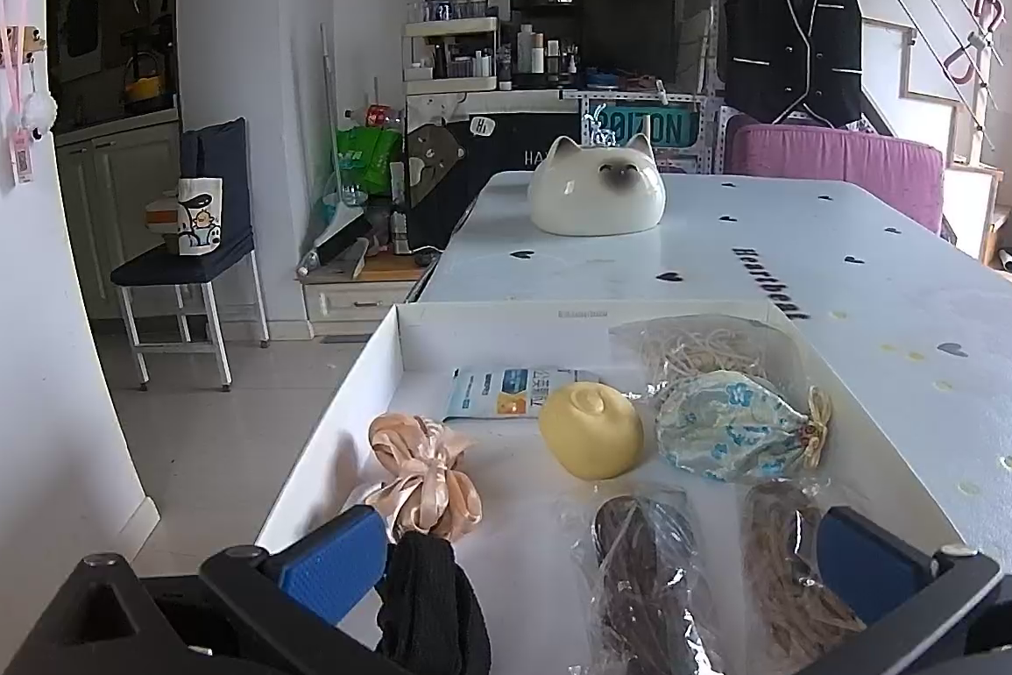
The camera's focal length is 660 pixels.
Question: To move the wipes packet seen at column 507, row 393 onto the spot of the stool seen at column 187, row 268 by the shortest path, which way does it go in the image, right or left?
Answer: Left

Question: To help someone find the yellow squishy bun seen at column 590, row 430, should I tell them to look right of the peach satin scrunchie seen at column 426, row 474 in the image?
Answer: Yes

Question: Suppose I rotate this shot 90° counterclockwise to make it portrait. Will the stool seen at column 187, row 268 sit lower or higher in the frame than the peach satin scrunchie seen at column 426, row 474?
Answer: Lower

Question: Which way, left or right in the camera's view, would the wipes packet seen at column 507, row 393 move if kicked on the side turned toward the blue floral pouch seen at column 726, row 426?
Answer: Left

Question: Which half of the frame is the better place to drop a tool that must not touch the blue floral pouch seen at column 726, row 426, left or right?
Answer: Left

